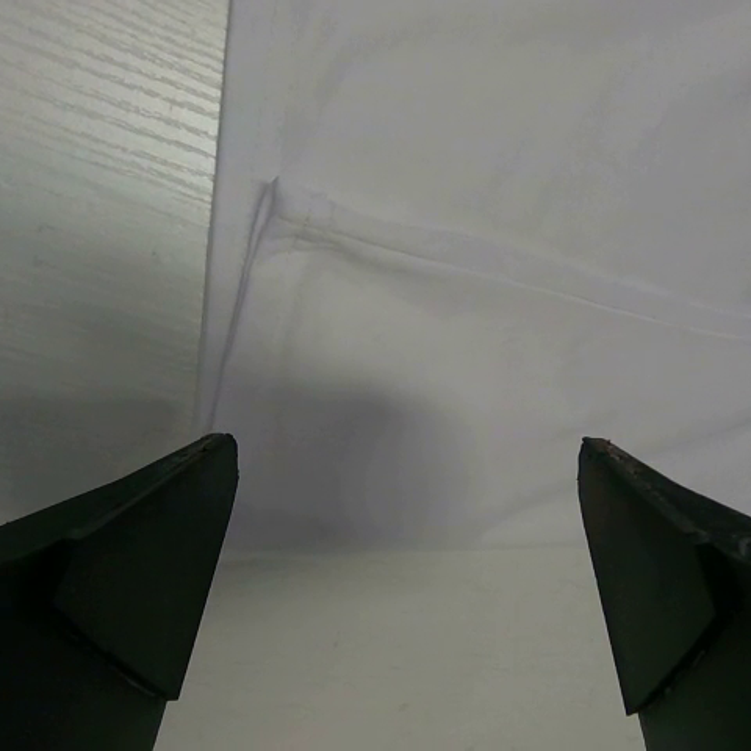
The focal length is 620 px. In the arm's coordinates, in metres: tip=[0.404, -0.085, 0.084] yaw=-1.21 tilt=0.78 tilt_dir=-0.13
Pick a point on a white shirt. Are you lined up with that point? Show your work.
White shirt: at (564, 188)
Going straight down, the gripper lands at: (326, 390)
Gap right in the picture ≈ 0.090 m
Gap up in the picture ≈ 0.070 m
Picture right, in the arm's axes = (cos(yaw), sin(yaw)) = (cos(-1.21), sin(-1.21)) = (0.353, -0.936)
Picture up, in the arm's axes = (-sin(yaw), cos(yaw)) = (0.936, 0.353)
Move = gap right × picture right + gap up × picture up = 0.090 × (0.353, -0.936) + 0.070 × (0.936, 0.353) = (0.097, -0.060) m
New position = tip + move = (0.404, -0.085) + (0.097, -0.060) = (0.501, -0.145) m
Distance to move = √(0.097² + (-0.060)²) = 0.114 m
Lined up (within 0.02 m)? 0.114 ≥ 0.02, so no
